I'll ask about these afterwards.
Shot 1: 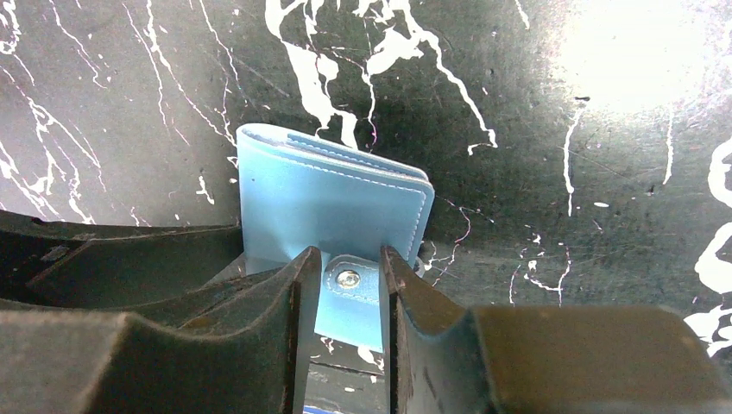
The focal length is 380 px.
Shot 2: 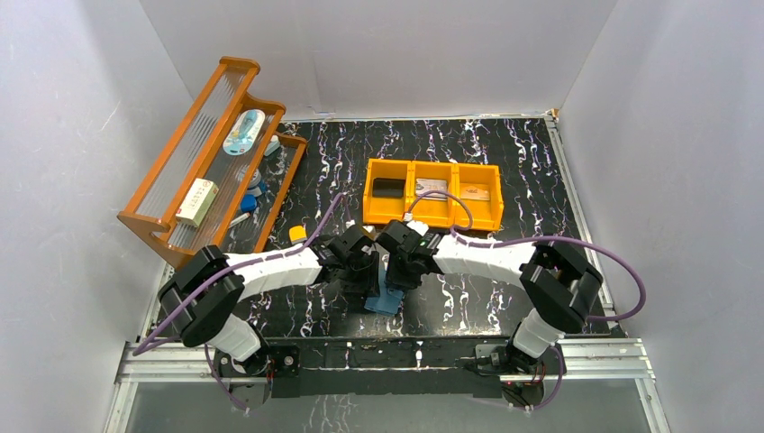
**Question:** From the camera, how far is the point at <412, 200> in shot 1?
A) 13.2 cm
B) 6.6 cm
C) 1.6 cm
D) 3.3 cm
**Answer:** A

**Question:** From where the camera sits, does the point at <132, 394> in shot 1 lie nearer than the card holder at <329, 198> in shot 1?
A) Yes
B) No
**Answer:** A

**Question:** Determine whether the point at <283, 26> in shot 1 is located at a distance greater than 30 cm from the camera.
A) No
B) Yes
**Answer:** A

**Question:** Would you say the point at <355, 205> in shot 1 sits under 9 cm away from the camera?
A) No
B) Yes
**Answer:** A

